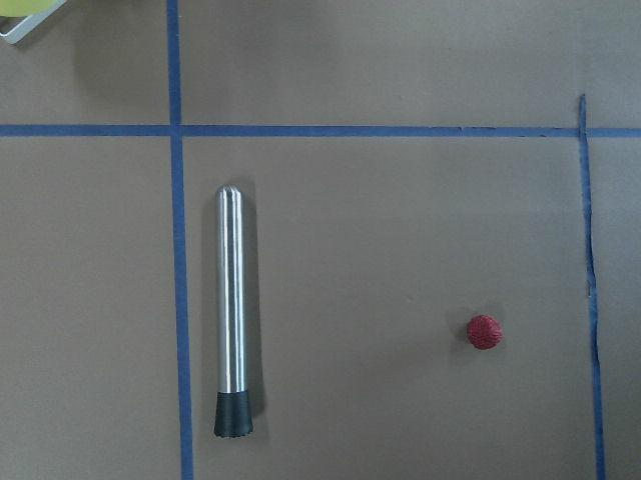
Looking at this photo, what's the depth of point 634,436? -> 18.7 inches
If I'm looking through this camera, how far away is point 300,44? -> 16.8 inches
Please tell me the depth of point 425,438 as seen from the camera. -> 17.1 inches
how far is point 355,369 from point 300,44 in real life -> 11.9 inches
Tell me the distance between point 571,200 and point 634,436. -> 9.9 inches
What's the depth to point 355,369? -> 16.7 inches
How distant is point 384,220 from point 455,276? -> 3.5 inches
